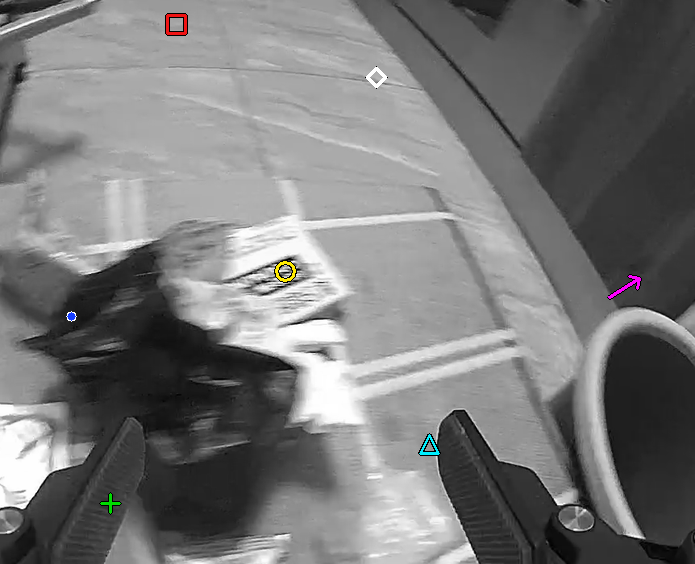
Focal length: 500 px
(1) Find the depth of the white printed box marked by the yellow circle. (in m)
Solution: about 0.302 m
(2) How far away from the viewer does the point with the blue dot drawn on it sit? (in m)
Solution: about 0.183 m
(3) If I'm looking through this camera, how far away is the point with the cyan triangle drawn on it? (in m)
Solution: about 0.282 m
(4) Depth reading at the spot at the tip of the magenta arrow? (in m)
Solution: about 0.621 m
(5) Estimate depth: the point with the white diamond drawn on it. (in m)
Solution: about 1.048 m
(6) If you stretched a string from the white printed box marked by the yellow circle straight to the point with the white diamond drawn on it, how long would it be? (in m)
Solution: about 0.879 m
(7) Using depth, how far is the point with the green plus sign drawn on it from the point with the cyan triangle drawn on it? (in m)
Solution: about 0.227 m
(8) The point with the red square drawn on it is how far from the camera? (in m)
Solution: about 0.954 m
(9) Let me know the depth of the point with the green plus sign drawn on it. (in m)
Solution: about 0.083 m
